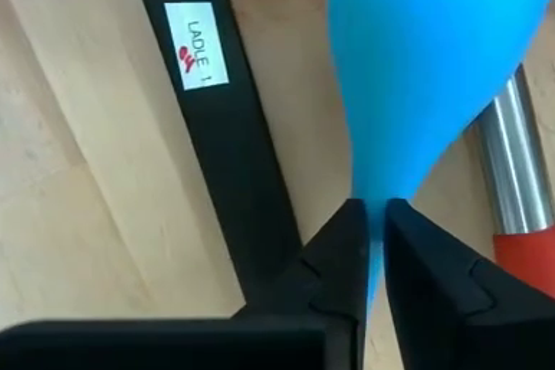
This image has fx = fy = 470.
[request] The black ladle: how do the jaws need to move on all three axes to get there in inches?
[reply] 1.8 to the left, then 0.8 up, then 1.1 forward
[request] What's the sideways correction so the jaws line up with the metal shaft in inches?
[reply] 1.5 to the right
[request] What advance is still needed to bring the fingertips level with the metal shaft in inches?
[reply] 0.8
